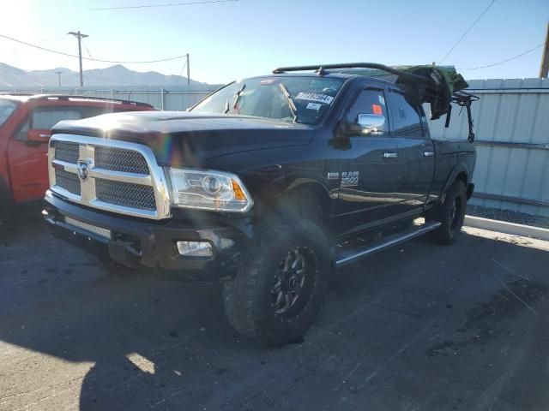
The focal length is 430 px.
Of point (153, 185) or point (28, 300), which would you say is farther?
point (28, 300)

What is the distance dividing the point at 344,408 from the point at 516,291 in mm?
2989

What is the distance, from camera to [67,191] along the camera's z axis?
10.8ft

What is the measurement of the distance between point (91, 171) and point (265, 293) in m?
1.44

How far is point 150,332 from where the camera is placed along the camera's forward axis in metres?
3.22

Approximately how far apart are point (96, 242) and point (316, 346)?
1.71 metres

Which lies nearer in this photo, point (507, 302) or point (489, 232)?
point (507, 302)

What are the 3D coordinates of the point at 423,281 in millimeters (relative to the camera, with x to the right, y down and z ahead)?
(1629, 831, 4703)

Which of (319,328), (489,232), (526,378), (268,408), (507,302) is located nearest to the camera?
(268,408)

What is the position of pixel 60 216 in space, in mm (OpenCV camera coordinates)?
(-1608, 81, 3229)

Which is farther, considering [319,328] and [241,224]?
[319,328]

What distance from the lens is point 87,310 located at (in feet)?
11.5

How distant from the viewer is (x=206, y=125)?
2.88m

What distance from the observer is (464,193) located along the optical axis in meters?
6.31

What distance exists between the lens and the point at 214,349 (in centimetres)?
303

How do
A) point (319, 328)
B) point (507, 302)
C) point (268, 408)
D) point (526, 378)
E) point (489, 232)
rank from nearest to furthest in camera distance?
point (268, 408) → point (526, 378) → point (319, 328) → point (507, 302) → point (489, 232)

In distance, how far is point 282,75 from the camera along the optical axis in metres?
4.22

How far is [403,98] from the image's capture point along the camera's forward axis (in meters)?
4.77

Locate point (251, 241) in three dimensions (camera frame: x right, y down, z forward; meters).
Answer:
(-0.14, 0.22, 2.71)

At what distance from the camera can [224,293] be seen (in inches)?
115

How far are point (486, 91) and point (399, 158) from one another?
5.84 metres

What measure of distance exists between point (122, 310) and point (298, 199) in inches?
68.2

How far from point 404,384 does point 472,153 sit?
15.0 ft
